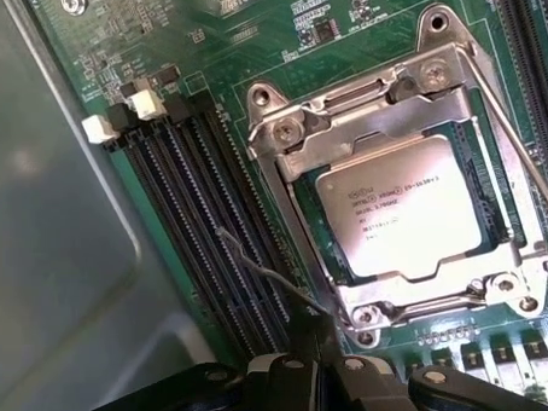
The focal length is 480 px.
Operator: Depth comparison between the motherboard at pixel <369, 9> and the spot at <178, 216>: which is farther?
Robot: The spot at <178, 216> is further.
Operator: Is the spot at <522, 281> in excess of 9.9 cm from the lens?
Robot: yes
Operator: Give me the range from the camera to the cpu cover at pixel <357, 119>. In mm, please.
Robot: Depth: 139 mm.
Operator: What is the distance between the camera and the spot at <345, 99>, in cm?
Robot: 13.8 cm.
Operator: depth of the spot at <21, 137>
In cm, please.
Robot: Its depth is about 14.3 cm.
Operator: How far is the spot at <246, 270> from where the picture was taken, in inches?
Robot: 6.9 in.
